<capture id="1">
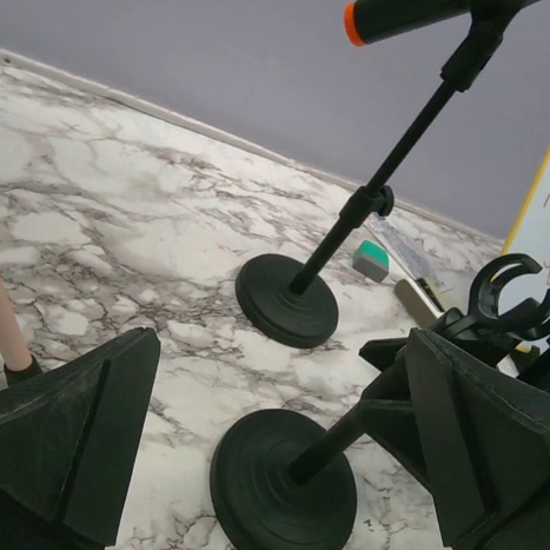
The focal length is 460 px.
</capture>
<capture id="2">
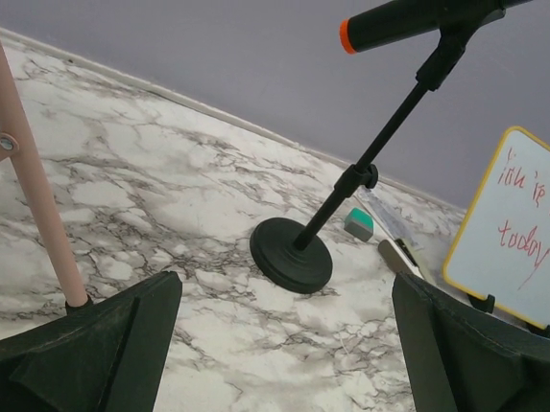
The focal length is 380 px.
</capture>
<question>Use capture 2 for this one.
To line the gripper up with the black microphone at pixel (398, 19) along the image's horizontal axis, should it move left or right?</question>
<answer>right</answer>
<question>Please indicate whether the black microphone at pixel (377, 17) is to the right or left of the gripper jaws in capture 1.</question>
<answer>right</answer>
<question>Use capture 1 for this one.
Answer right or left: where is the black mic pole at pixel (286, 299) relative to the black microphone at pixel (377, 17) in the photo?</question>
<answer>left</answer>
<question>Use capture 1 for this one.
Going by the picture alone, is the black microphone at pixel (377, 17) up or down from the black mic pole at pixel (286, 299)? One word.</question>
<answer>up</answer>
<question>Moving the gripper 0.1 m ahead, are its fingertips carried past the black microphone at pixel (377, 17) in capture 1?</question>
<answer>Nope</answer>
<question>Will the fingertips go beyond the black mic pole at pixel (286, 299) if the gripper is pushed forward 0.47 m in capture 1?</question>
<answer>Yep</answer>
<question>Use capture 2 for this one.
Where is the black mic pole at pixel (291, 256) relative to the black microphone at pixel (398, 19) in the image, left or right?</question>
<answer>left</answer>
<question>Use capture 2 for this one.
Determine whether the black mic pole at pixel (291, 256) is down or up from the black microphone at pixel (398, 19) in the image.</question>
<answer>down</answer>
